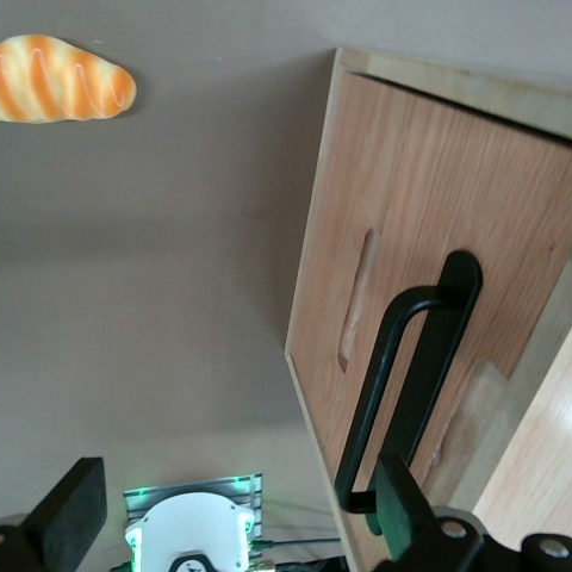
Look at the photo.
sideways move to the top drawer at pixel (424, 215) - 4 inches right
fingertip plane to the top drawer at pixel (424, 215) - 4 inches
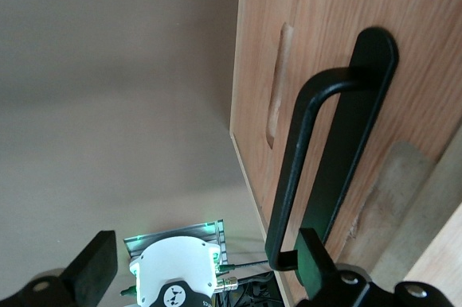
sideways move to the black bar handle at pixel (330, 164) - 3 inches right
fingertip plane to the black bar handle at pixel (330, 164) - 1 inch
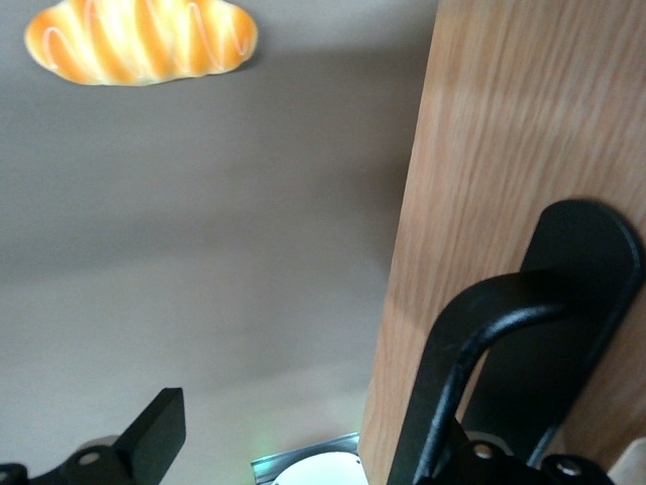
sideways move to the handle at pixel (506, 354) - 3 inches right
